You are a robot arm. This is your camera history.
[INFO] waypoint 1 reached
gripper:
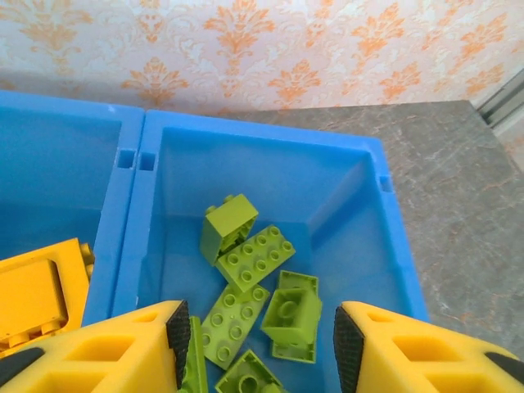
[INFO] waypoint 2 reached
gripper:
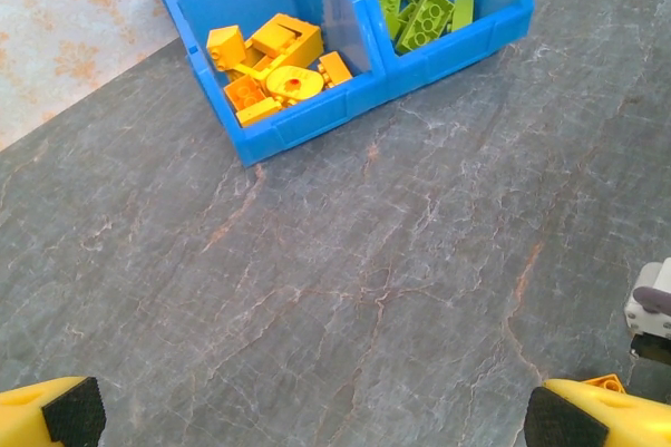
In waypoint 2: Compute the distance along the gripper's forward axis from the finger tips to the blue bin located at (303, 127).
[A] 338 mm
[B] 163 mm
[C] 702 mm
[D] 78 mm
A
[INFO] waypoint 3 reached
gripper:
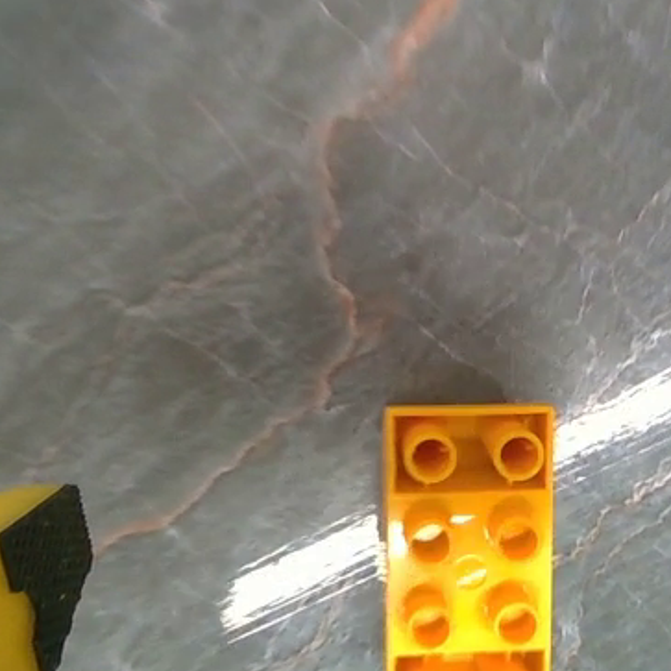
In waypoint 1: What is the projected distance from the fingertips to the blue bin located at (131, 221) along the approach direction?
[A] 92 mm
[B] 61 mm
B
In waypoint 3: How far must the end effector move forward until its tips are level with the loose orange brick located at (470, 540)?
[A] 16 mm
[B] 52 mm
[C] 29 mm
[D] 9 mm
C
